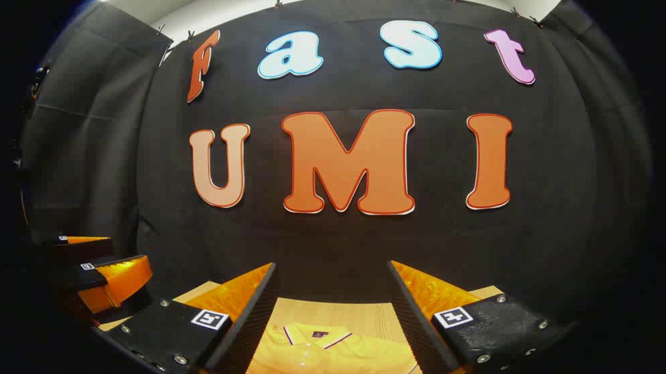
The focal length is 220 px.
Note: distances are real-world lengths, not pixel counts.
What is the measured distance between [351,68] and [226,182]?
575 mm

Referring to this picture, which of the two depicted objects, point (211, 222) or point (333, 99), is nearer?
point (333, 99)

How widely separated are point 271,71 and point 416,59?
0.481 meters

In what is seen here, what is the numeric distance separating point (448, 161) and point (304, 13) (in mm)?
796

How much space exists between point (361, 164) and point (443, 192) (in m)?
0.251

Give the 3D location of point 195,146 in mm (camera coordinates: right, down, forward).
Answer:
(-499, -155, 658)

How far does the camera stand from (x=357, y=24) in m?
0.544

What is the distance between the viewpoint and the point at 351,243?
60.7 centimetres

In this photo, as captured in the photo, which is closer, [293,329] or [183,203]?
[293,329]

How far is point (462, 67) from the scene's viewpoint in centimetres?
50.7

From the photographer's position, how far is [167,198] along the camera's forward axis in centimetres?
64.4

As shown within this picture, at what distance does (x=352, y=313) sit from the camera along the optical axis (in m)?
0.575

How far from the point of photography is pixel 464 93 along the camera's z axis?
51.6cm

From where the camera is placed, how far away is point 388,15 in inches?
20.57

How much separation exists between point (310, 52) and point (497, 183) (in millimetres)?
766

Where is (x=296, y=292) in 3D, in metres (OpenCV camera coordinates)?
(-0.122, 0.417, 0.662)

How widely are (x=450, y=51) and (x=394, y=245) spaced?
2.411ft

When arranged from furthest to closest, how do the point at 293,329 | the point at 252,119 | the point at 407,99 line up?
the point at 252,119, the point at 407,99, the point at 293,329

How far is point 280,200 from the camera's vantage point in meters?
0.624

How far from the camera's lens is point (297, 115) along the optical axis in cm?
59.3

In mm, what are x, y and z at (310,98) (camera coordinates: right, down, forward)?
(-68, -297, 589)

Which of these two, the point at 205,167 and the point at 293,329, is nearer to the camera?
the point at 293,329

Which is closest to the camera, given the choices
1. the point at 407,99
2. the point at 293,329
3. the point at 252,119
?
the point at 293,329
